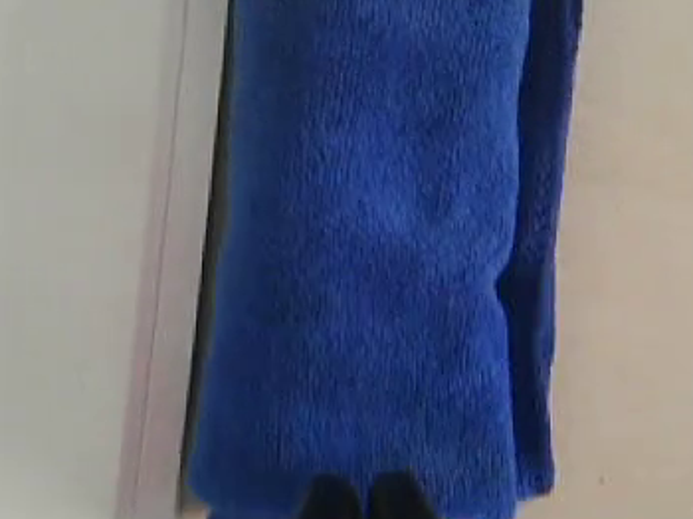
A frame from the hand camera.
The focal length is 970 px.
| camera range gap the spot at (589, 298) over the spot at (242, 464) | 4 cm |
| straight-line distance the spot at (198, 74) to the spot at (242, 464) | 9 cm |
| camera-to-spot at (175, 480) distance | 23 cm |
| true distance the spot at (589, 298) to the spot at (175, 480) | 11 cm |
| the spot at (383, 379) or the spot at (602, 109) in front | the spot at (383, 379) |
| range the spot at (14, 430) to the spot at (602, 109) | 16 cm |
